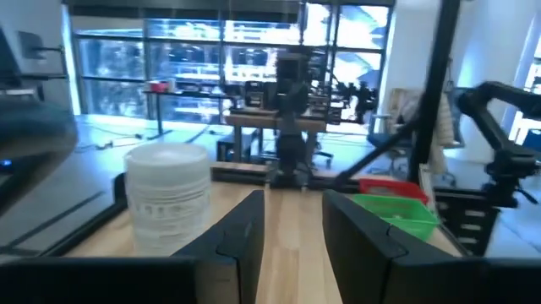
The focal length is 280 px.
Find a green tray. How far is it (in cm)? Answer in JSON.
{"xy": [404, 212], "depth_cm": 63.9}
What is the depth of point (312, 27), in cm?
422.3
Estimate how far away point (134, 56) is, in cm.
476.4
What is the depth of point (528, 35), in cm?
337.6
